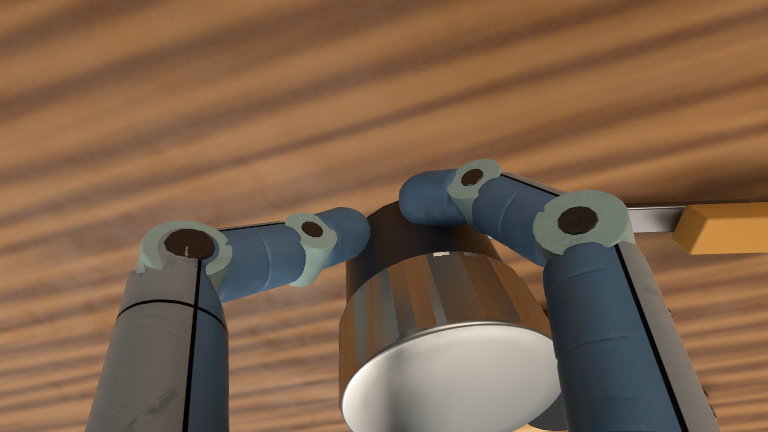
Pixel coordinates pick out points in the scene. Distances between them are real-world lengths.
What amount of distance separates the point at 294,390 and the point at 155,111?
0.290m

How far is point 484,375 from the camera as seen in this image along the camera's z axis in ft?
0.296

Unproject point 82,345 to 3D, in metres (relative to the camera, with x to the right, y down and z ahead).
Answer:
(-0.284, 0.122, 0.324)

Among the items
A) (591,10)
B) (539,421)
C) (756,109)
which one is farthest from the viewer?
(539,421)

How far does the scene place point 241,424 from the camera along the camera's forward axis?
0.392 meters

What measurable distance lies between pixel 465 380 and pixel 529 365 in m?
0.017

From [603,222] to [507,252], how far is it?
20.5cm

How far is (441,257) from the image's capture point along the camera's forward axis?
0.321ft

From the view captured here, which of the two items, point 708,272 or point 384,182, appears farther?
point 708,272

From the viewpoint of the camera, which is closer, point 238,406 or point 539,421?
point 539,421

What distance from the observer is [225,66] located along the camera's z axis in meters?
0.197

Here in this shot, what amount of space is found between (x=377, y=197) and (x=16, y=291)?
1.044 feet

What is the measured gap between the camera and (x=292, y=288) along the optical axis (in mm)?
284

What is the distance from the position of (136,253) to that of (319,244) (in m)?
0.244

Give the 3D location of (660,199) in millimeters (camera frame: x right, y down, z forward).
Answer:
(191, -11, 238)

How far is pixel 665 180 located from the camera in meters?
0.230

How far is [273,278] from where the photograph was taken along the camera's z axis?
3.48 inches

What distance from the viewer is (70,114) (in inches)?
8.35

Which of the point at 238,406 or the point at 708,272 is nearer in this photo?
the point at 708,272

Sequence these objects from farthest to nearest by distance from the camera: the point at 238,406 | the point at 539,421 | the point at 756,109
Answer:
the point at 238,406 → the point at 539,421 → the point at 756,109

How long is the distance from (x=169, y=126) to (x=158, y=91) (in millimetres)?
21

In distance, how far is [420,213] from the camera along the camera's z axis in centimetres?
11.0

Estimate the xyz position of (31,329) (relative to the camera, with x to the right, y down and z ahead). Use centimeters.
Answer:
(-32.1, 10.3, 31.4)
